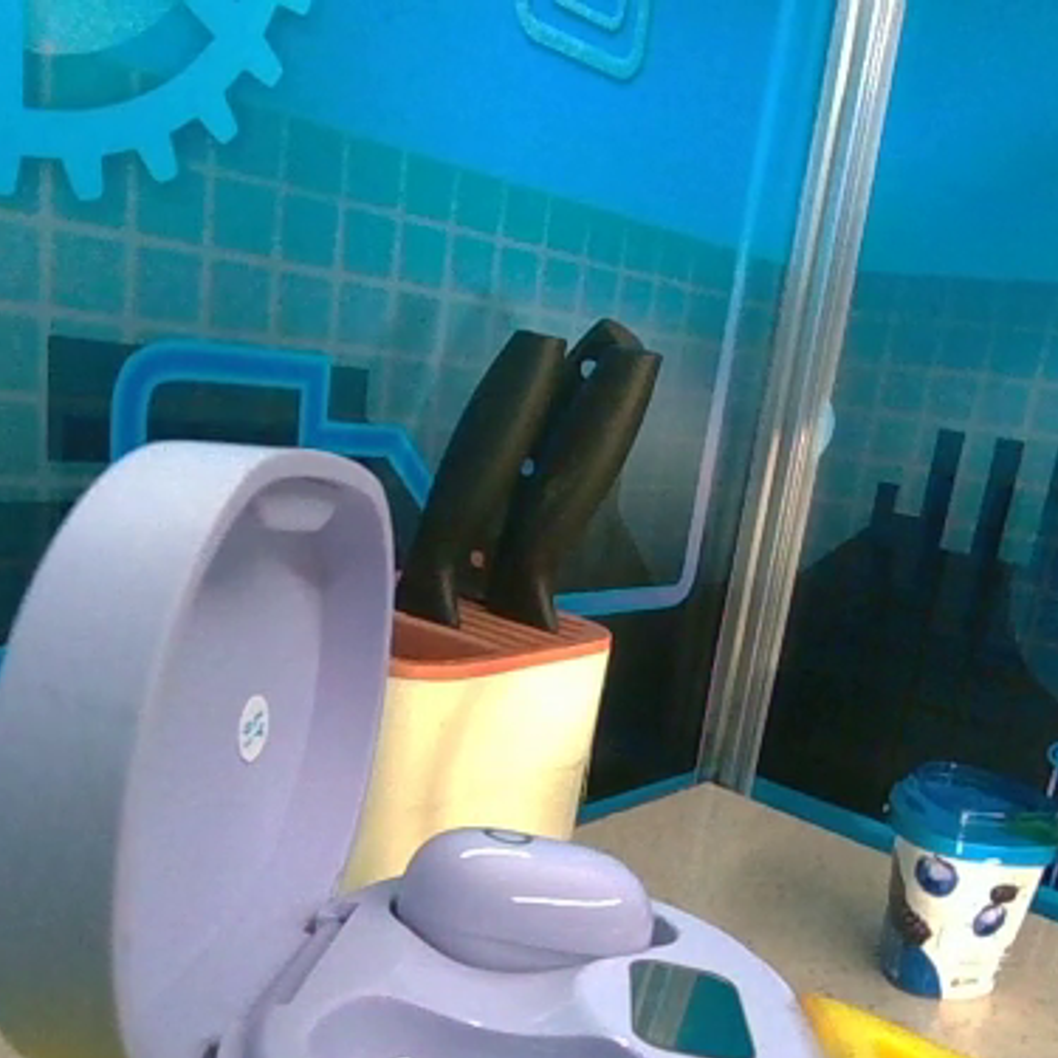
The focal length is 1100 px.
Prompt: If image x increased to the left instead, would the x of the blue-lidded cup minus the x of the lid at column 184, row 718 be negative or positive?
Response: negative

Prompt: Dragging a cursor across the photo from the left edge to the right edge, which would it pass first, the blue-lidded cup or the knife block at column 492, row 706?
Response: the knife block

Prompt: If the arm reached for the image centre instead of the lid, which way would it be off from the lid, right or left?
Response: right

